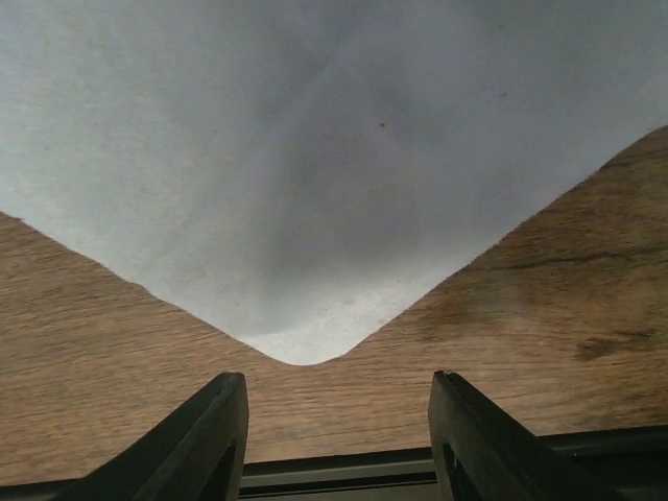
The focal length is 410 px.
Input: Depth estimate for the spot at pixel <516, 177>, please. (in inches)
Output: The spot at pixel <516, 177> sits about 3.1 inches away.
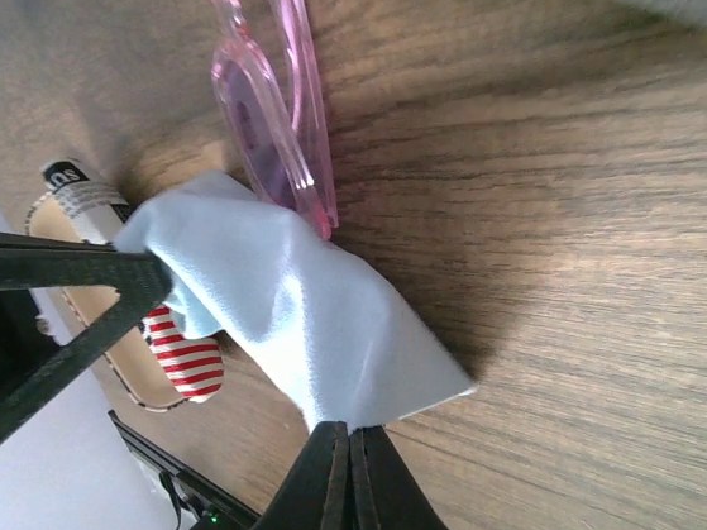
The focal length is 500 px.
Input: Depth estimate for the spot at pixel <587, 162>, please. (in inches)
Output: The spot at pixel <587, 162> sits about 4.8 inches away.
